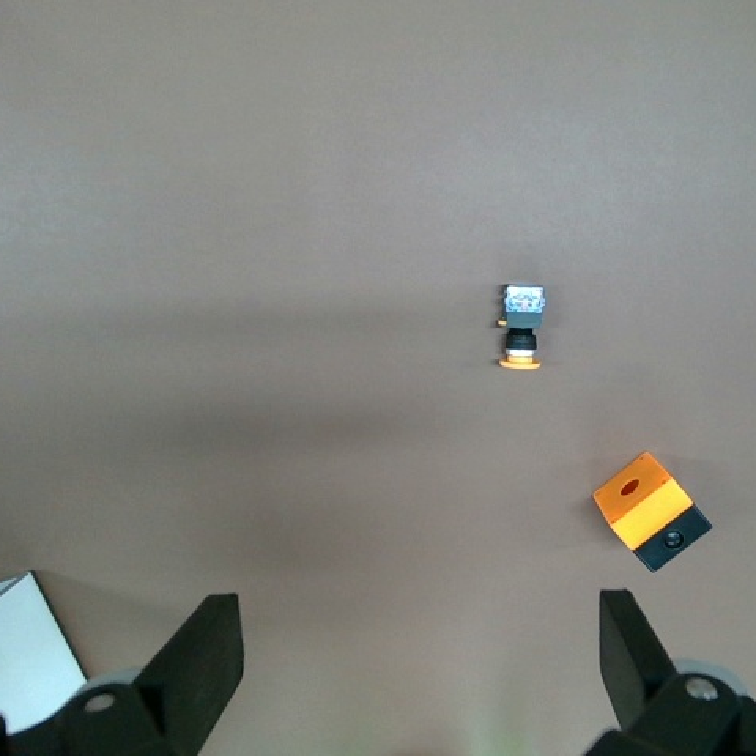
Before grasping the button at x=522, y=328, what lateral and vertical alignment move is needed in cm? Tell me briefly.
7.2cm right and 6.1cm up in the end effector's frame.
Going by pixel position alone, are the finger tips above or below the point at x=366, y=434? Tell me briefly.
The finger tips appear below the point at x=366, y=434 in the photo.
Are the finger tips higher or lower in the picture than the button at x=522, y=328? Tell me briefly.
The finger tips are lower in the picture.
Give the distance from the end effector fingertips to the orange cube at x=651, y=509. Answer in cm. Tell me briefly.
The gap is 42.9cm.
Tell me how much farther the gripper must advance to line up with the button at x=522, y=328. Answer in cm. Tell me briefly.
Estimated 41.8cm.
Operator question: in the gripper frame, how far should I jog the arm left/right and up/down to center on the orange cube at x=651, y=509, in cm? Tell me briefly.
The gripper should go 18.6cm right and 10.1cm down.
